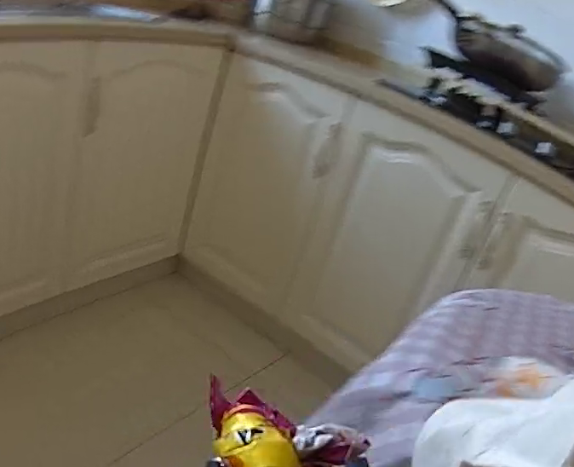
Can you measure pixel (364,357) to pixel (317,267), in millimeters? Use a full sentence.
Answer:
The actual distance between pixel (364,357) and pixel (317,267) is close to 263 mm.
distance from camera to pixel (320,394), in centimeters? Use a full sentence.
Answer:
Looking through the camera, pixel (320,394) is about 135.2 cm away.
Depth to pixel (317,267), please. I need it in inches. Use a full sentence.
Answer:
The z-distance from the camera to pixel (317,267) is 53.1 in.
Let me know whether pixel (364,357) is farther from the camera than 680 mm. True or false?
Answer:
True
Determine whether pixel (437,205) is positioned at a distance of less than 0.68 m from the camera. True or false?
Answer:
False
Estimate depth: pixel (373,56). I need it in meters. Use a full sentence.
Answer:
Pixel (373,56) has a depth from the camera of 1.739 m.
